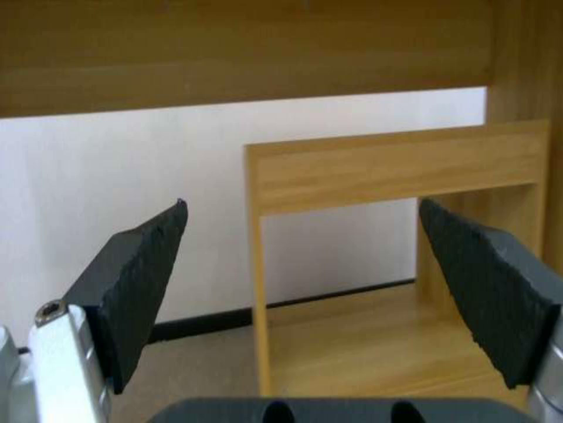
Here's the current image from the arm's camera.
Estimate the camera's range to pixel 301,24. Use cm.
Pixel 301,24 sits about 58.8cm away.
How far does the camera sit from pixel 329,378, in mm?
566mm.
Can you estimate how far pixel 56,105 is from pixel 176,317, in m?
0.593m or so.
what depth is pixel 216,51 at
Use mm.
575mm, roughly.
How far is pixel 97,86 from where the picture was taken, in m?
Approximately 0.556m.
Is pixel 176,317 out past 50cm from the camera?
Yes.
